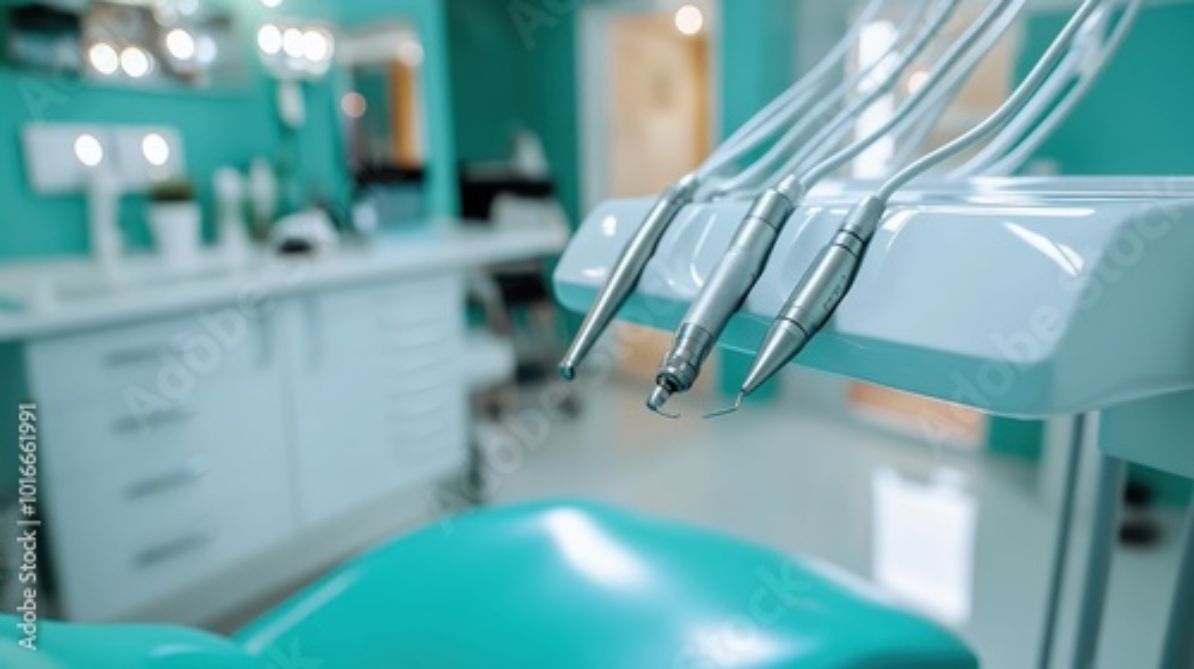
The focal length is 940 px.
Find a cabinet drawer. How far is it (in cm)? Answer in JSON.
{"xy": [163, 524], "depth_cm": 156.7}
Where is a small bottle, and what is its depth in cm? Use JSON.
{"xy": [230, 216], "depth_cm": 197.5}
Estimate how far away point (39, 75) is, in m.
1.740
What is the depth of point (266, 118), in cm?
214.9
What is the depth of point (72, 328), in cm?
141.1
